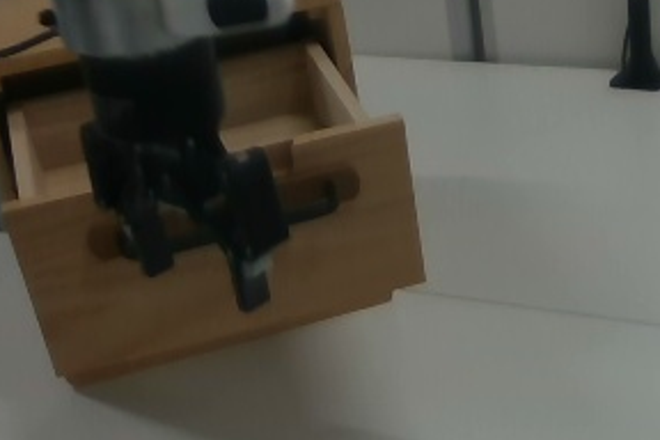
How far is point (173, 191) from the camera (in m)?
0.808
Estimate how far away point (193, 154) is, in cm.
79.2
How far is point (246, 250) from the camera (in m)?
0.800
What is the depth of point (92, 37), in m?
0.743
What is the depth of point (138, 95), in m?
0.764
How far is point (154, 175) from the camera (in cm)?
82.7
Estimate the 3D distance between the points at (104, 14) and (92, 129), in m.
0.126
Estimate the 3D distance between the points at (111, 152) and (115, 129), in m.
0.075
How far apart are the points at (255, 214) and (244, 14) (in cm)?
11.0
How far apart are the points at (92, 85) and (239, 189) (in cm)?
10.0
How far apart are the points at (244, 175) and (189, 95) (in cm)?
5.3
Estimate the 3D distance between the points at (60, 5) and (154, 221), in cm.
17.2
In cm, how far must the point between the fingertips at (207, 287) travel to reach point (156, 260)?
4.4
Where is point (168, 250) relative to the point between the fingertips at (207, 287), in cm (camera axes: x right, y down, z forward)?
-2.9, -2.5, 2.4
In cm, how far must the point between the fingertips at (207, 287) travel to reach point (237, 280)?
5.4
